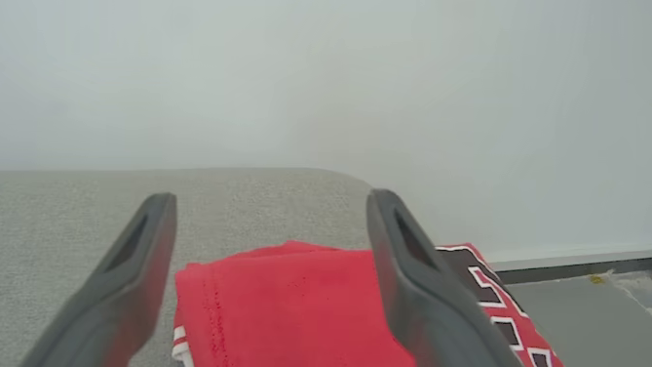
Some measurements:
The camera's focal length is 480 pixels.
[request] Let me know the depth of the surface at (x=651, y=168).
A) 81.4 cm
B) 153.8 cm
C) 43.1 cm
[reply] A
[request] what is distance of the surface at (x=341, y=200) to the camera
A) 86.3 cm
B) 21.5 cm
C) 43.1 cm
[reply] C
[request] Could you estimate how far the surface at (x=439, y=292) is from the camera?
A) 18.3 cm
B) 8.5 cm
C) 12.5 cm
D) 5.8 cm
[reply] B
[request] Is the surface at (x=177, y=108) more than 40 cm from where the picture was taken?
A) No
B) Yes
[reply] B
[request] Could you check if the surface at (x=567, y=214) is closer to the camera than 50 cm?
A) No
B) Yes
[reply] A
